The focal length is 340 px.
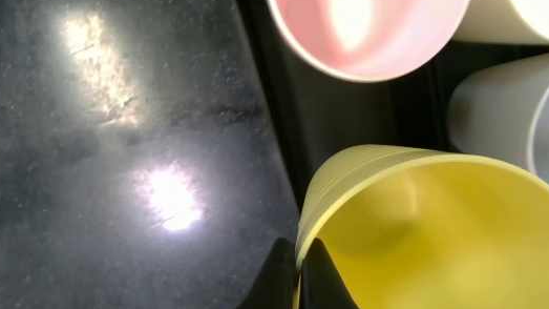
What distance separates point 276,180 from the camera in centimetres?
22.6

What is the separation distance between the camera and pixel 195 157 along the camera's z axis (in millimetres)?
217

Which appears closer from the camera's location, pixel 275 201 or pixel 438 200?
pixel 438 200

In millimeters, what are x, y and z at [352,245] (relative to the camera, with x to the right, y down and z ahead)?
(38, 44, 164)

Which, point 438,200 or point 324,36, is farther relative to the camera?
point 324,36

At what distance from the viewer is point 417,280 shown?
144 millimetres

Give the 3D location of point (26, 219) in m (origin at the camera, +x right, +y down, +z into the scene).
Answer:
(-0.155, 0.041, 0.214)

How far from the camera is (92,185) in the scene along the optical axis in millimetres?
214

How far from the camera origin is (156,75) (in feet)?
0.673

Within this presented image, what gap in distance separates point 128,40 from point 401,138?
0.180m

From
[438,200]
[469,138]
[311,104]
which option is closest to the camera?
[438,200]

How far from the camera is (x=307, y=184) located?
8.86 inches

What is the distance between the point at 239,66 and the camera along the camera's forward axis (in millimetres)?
209

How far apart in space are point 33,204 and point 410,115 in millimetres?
245

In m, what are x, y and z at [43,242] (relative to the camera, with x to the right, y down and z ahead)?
(-0.148, 0.056, 0.218)

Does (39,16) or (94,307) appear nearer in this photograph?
(39,16)

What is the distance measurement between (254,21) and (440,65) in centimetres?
11.7

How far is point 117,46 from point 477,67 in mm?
219

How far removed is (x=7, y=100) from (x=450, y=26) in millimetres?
237

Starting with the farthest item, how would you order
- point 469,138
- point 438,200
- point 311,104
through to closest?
point 311,104, point 469,138, point 438,200

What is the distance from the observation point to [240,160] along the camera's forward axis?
8.70 inches

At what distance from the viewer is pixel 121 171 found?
0.703 ft

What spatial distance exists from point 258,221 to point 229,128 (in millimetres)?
66
